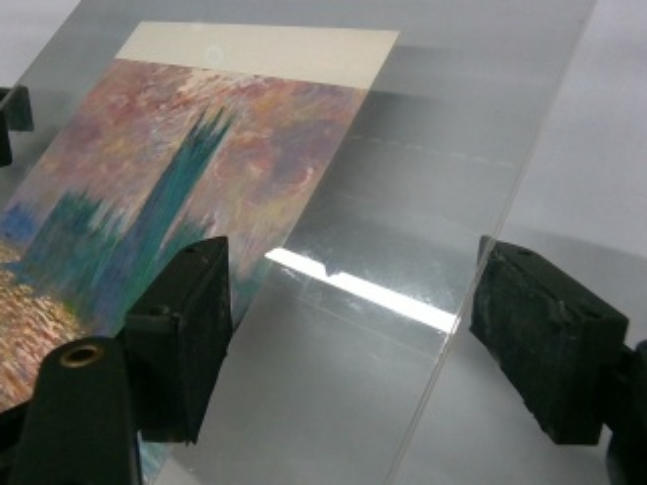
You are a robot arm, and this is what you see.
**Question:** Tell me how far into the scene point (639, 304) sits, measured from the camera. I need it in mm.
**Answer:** Close to 108 millimetres.

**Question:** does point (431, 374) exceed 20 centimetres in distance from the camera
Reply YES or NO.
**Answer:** NO

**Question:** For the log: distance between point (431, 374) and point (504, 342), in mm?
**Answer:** approx 39 millimetres

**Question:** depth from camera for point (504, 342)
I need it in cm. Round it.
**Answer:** About 9 centimetres from the camera.

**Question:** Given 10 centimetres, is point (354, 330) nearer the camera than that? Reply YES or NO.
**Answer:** NO

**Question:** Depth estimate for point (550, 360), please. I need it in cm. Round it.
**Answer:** It's roughly 7 centimetres from the lens.

